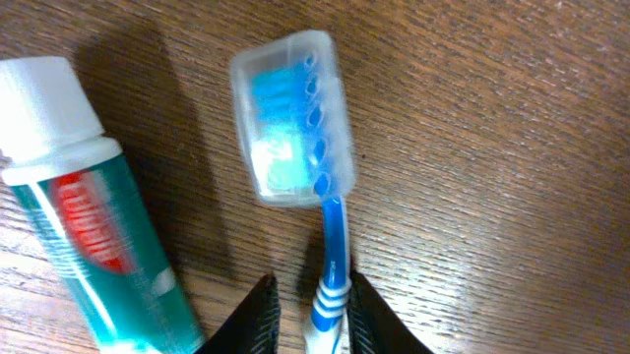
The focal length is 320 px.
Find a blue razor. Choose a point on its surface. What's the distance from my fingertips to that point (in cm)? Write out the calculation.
Where the fingertips would meet: pixel (312, 290), depth ≈ 9.5 cm
Blue razor: pixel (289, 99), depth ≈ 7.5 cm
Forward = object depth - fingertip depth = 7.5 - 9.5 = -2.0 cm
Right of the fingertips ≈ -0.5 cm
Down from the fingertips ≈ -5.2 cm
Distance = √(forward² + right² + down²) = √((-2.0)² + (-0.5)² + (-5.2)²) = 5.6 cm
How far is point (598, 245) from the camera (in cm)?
10.3
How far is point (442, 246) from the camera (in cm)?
9.9
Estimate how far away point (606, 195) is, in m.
0.097
